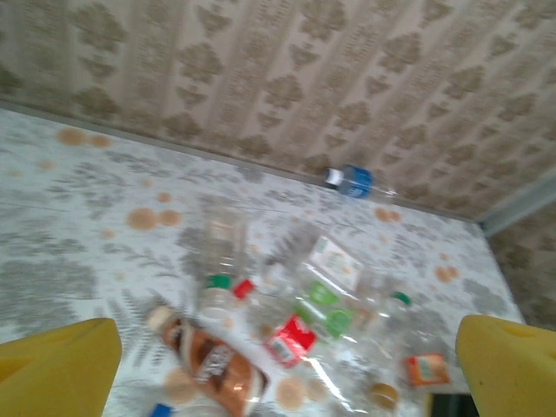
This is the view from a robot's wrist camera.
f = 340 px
**Hey, which is nearer the camera, the surface at <316, 76> or the surface at <216, 18>?**
The surface at <216, 18>.

**What's the extra depth of the surface at <530, 288> beyond the surface at <68, 234>?**
About 0.376 m.

**What distance is the surface at <205, 259> from the camera at?**
About 0.515 m.

**The surface at <156, 338> is how far from the camera?**
About 0.426 m.

